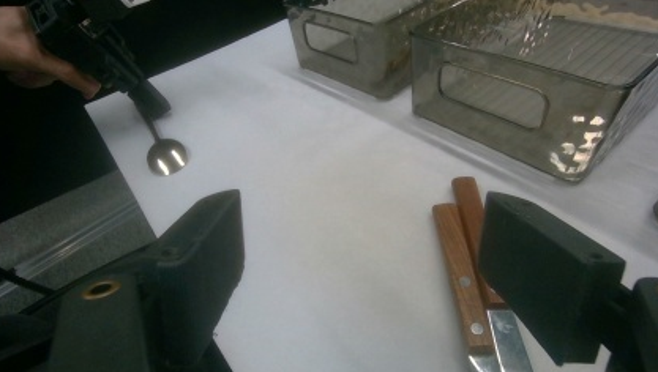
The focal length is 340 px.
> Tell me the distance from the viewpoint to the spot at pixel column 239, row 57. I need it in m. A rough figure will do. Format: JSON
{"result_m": 0.48}
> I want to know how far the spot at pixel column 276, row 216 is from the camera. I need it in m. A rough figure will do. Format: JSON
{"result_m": 0.26}
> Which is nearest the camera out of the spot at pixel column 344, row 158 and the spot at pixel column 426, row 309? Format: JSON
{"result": "spot at pixel column 426, row 309"}
